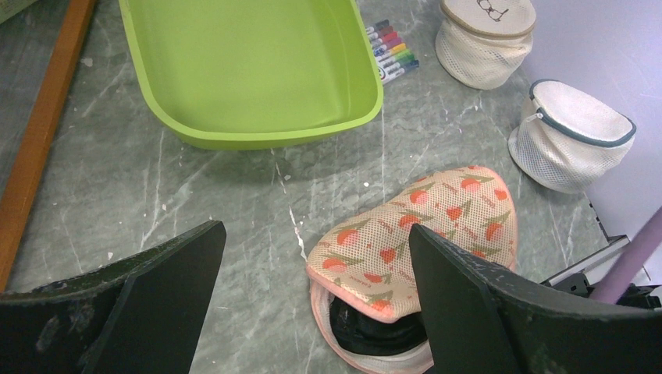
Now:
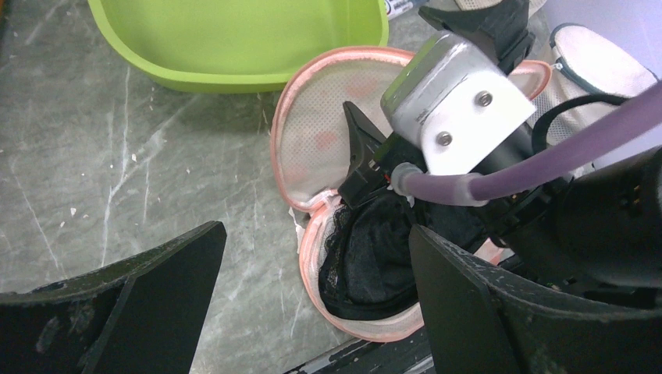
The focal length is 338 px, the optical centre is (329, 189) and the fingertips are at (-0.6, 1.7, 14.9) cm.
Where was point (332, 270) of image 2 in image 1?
[343, 306]
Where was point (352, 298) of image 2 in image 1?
[362, 332]
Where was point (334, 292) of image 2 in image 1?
[345, 326]
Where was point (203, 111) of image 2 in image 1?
[224, 166]
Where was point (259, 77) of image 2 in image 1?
[273, 134]
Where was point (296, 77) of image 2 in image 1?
[305, 134]
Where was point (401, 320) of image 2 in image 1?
[412, 357]
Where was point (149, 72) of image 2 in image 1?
[181, 133]
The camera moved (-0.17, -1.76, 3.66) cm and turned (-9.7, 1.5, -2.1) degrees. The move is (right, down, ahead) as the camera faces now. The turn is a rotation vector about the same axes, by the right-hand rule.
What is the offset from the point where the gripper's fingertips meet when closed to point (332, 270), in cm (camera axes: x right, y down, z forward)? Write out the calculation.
In image 1: (343, 306)
Lens distortion: small
Corrected for the turn = (343, 306) rotated by (9.7, -1.5, 2.1) degrees = (331, 245)
Parallax in y = 245 - 270 = -25 px
Pixels from centre = 245 - 189 = 56 px
Depth = (focal length * move down - pixels from centre * move ahead) / parallax = (338 * (-1.76) - 56 * 3.66) / (-25) = (-594.88 - 204.96) / (-25) = -799.84 / (-25) = 32.0 cm
Right of the camera = (x - centre x) * depth / focal length = (332 - 329) * 32.0 / 338 = 0.3 cm
Down from the camera = (y - centre y) * depth / focal length = (270 - 189) * 32.0 / 338 = 7.7 cm
From the fingertips = (right, down, depth) - fingertips = (0.3, 7.7, 32.0) - (-0.6, 1.7, 14.9) = (0.9, 6.0, 17.1) cm
Between the fingers? no
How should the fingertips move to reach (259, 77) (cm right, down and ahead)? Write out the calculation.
In image 1: (273, 134)
Lens distortion: small
Corrected for the turn = (273, 134) rotated by (9.7, -1.5, 2.1) degrees = (264, 70)
Parallax in y = 70 - 77 = -7 px, too small to triangulate
Depth by eye ~ 29.4 cm
Right of the camera = (x - centre x) * depth / focal length = (259 - 329) * 29.4 / 338 = -6.1 cm
Down from the camera = (y - centre y) * depth / focal length = (77 - 189) * 29.4 / 338 = -9.7 cm
From the fingertips = (right, down, depth) - fingertips = (-6.1, -9.7, 29.4) - (-0.6, 1.7, 14.9) = (-5.5, -11.4, 14.5) cm
Between the fingers? no
